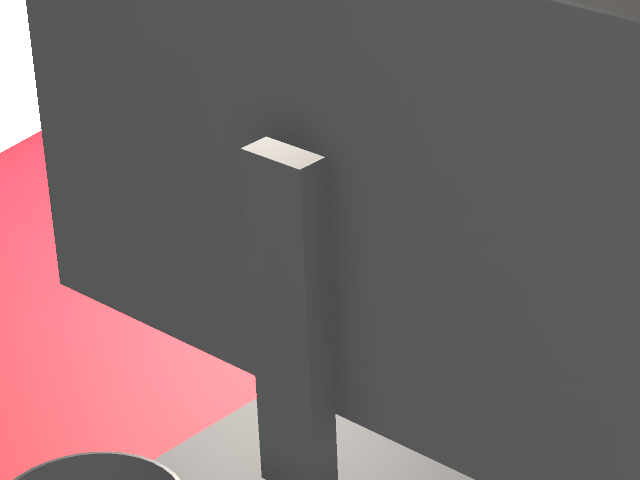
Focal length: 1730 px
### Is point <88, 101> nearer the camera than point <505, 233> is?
no

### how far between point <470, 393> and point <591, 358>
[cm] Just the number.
11.3

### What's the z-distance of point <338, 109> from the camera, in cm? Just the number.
112.6

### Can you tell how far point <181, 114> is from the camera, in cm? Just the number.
124.1

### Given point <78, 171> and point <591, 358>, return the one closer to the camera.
point <591, 358>

